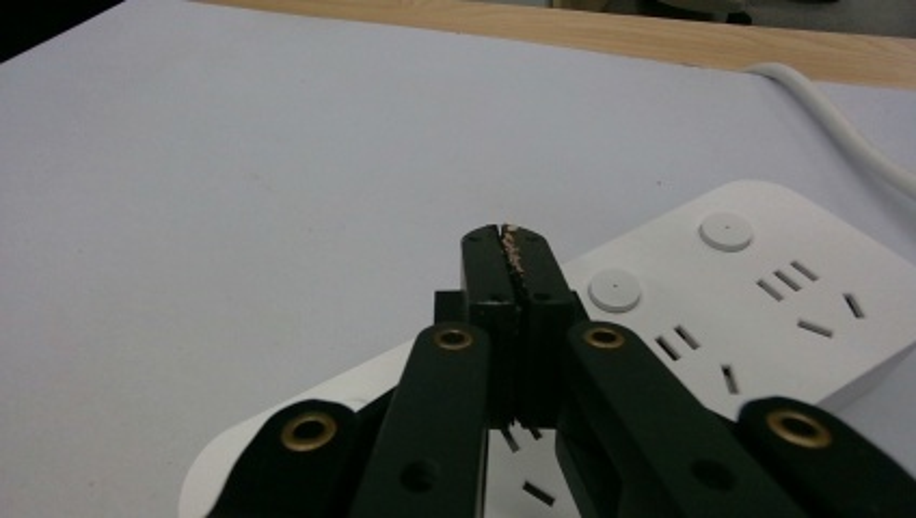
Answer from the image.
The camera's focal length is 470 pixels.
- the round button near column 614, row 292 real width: 1.5 cm
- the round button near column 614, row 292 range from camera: 14.2 cm
